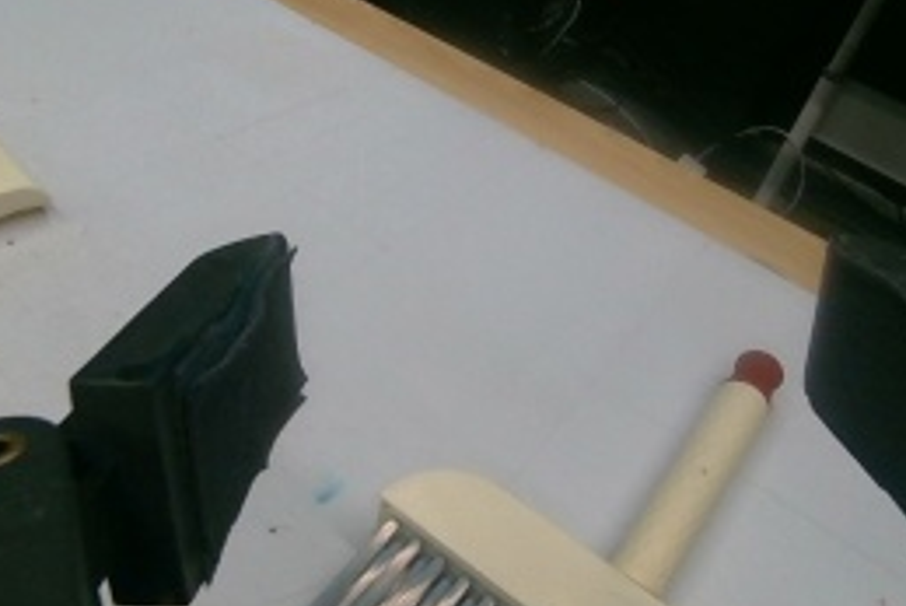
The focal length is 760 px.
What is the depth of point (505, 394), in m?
0.317
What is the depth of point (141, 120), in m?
0.408
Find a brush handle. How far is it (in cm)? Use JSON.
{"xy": [680, 506], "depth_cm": 26.8}
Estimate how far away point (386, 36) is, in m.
0.591
